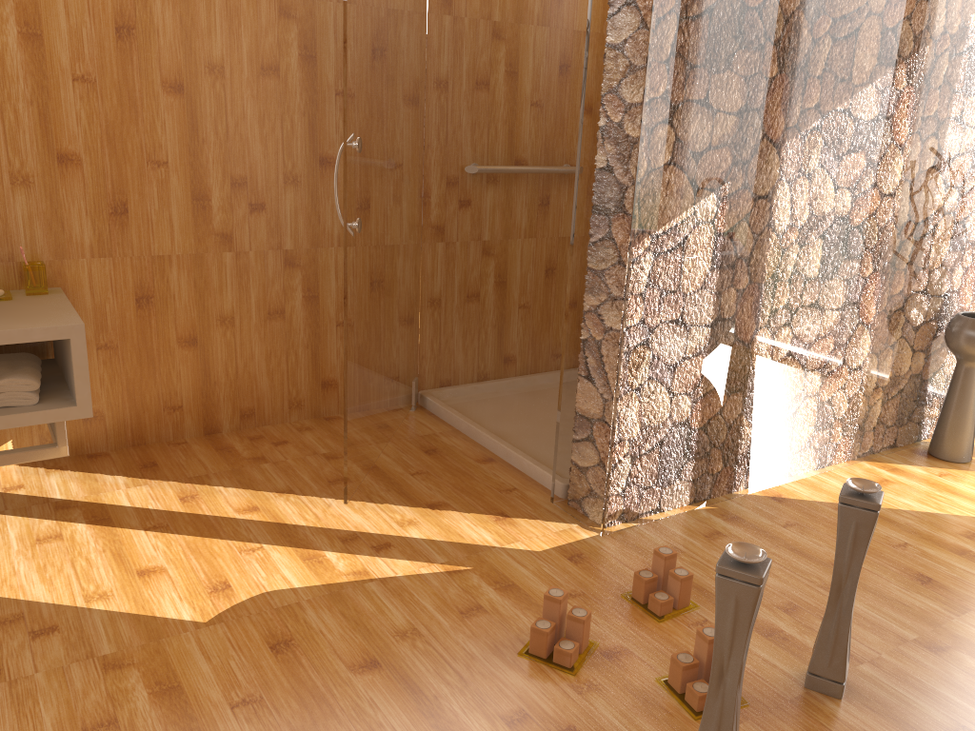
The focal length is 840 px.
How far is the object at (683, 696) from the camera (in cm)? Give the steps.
Opposite edges: (704, 627), (740, 707)
Real size ≈ 18.6 cm
Size in the image = sqrt((740 - 704)^2 + (707 - 627)^2) = 88 px
Distance = focal length * real size / size in the image = 840 * 18.6 / 88 = 177.5 cm
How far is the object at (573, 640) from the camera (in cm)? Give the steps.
Opposite edges: (562, 589), (531, 659)
Real size ≈ 17.4 cm
Size in the image = sqrt((562 - 531)^2 + (659 - 589)^2) = 77 px
Distance = focal length * real size / size in the image = 840 * 17.4 / 77 = 189.8 cm
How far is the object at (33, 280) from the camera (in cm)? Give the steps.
Opposite edges: (35, 260), (35, 295)
Real size ≈ 10.3 cm
Size in the image = 295 - 260 = 35 px
Distance = focal length * real size / size in the image = 840 * 10.3 / 35 = 247.2 cm
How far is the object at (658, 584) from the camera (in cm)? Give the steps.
Opposite edges: (638, 570), (695, 607)
Real size ≈ 16.9 cm
Size in the image = sqrt((695 - 638)^2 + (607 - 570)^2) = 68 px
Distance = focal length * real size / size in the image = 840 * 16.9 / 68 = 208.8 cm
